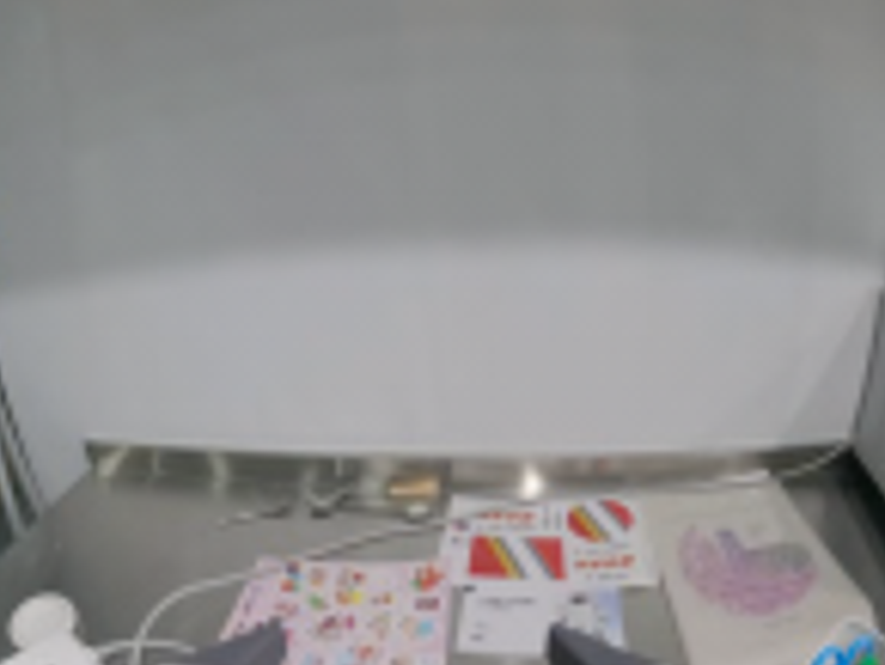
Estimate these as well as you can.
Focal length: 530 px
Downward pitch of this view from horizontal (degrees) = 18
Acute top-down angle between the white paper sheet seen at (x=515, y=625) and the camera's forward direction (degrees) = 89
